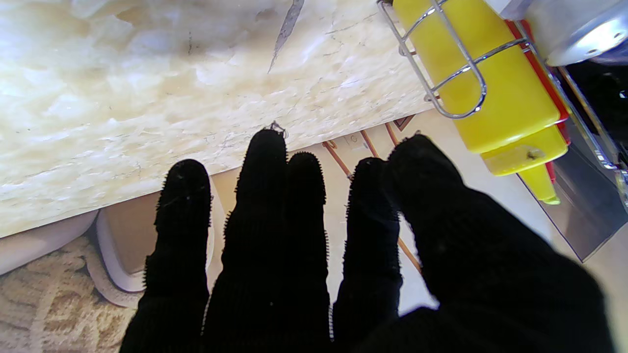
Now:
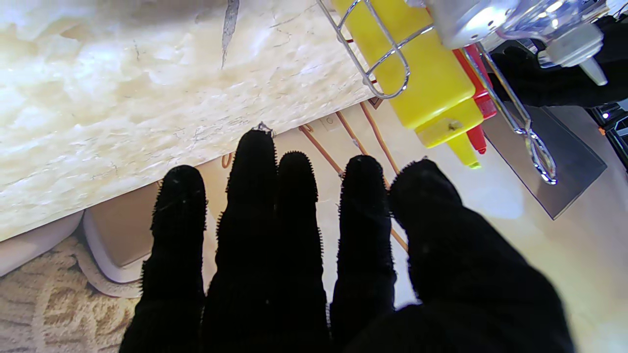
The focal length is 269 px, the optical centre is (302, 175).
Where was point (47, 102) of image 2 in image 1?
[87, 91]
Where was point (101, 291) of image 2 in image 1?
[108, 299]
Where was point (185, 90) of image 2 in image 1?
[226, 92]
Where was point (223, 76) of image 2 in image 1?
[267, 81]
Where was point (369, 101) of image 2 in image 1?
[394, 122]
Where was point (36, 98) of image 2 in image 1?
[75, 85]
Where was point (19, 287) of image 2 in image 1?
[22, 286]
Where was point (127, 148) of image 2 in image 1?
[156, 148]
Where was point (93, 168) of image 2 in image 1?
[117, 167]
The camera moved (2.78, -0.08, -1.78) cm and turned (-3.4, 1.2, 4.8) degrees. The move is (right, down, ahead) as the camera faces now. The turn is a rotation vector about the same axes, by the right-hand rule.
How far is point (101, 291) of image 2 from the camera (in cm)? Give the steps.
In image 1: (108, 299)
Lens distortion: small
Without the rotation = (108, 299) rotated by (3.4, -1.2, -4.8) degrees = (115, 297)
Parallax in x = 115 - 101 = 14 px
Pixels from centre = 115 - 302 = -187 px
Depth = (focal length * move right - pixels from centre * move ahead) / parallax = (269 * 2.78 - (-187) * (-1.78)) / 14 = (747.82 - 332.86) / 14 = 414.96 / 14 = 29.6 cm
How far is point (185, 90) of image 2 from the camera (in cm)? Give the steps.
In image 1: (226, 92)
Lens distortion: small
Without the rotation = (226, 92) rotated by (3.4, -1.2, -4.8) degrees = (211, 81)
Parallax in x = 211 - 185 = 26 px
Pixels from centre = 211 - 302 = -91 px
Depth = (focal length * move right - pixels from centre * move ahead) / parallax = (269 * 2.78 - (-91) * (-1.78)) / 26 = (747.82 - 161.98) / 26 = 585.84 / 26 = 22.5 cm
